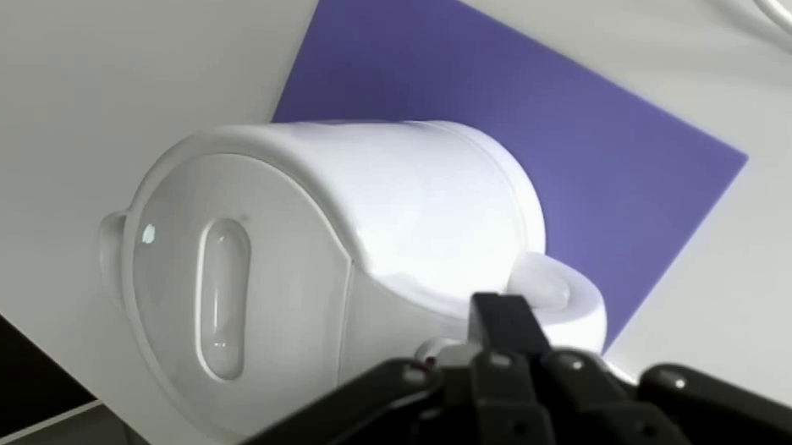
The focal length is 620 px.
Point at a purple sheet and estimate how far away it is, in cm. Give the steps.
Location: (406, 57)
Edge pixels: (316, 8), (678, 251)
Apparent size = sqrt((678 - 316)^2 + (251 - 8)^2) = 436 px
True size ≈ 25.9 cm
Distance from the camera = focal length * true size / apparent size = 620 * 25.9 / 436 = 36.8 cm
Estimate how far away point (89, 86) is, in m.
0.509
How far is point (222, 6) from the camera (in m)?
0.430
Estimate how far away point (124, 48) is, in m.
0.483
